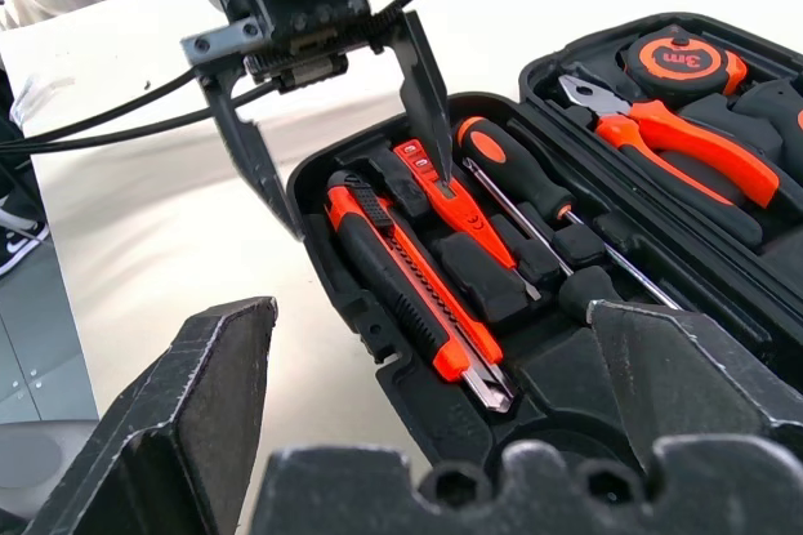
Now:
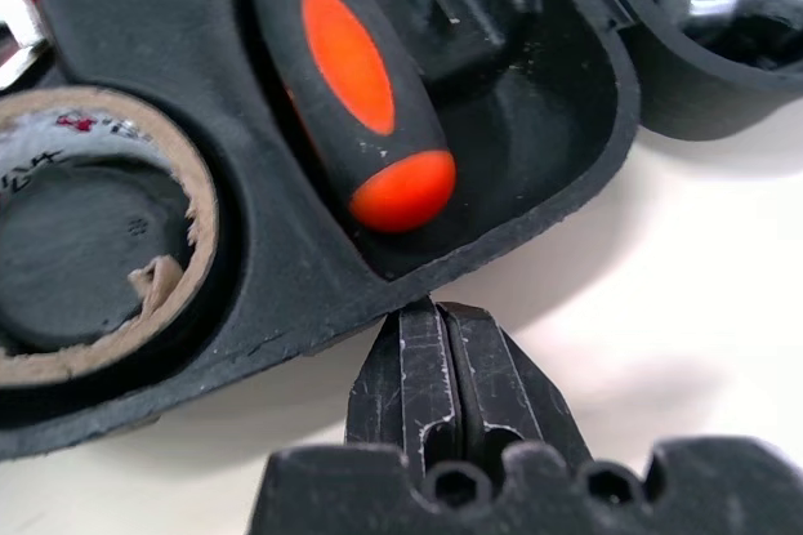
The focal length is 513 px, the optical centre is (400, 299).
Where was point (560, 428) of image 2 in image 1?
on the gripper
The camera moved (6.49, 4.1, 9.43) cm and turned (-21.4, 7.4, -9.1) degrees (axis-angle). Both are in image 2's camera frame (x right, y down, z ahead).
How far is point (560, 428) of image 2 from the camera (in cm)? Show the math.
In image 1: it moves with the camera, so can't triangulate
Depth ≈ 6.5 cm
